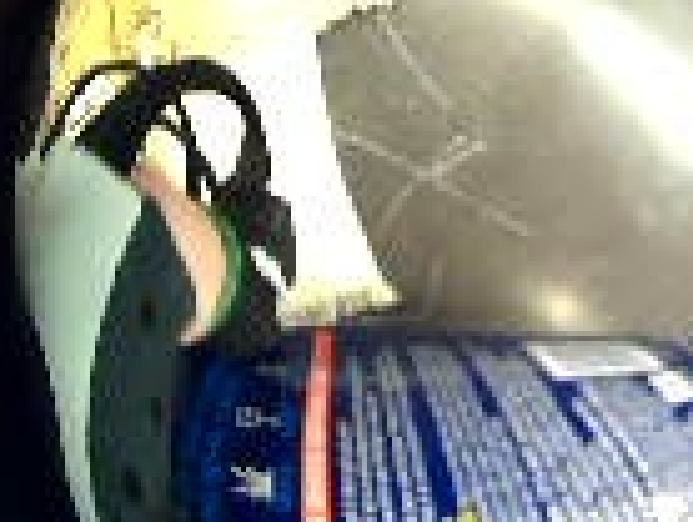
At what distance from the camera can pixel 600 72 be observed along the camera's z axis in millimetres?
201

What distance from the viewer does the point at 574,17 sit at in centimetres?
18.8

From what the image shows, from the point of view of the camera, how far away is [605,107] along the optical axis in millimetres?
210

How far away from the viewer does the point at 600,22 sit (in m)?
0.19

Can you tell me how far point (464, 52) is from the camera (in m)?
0.21
